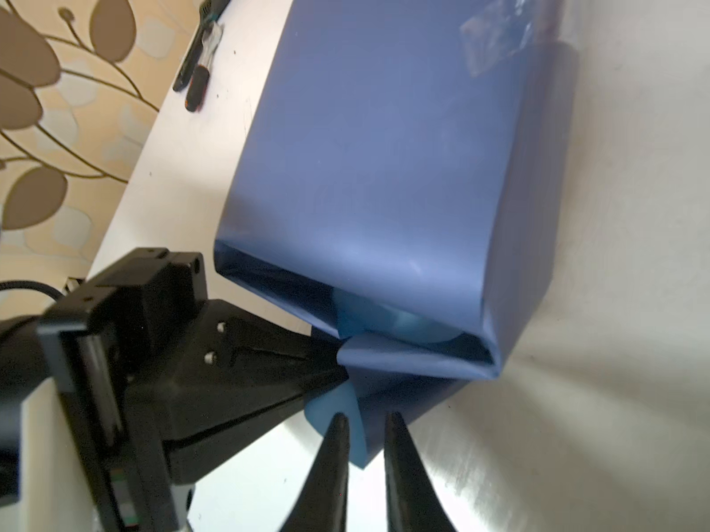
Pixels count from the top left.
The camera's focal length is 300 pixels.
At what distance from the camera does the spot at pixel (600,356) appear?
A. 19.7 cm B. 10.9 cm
B. 10.9 cm
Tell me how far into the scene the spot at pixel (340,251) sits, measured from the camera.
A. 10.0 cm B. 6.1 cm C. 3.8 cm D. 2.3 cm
A. 10.0 cm
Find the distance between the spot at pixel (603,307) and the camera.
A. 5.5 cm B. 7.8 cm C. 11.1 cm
C. 11.1 cm
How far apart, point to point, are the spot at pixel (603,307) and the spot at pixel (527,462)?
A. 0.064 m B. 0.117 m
A. 0.064 m
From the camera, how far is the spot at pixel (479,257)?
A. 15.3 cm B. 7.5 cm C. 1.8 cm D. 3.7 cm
B. 7.5 cm
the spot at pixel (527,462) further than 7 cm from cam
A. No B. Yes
B. Yes
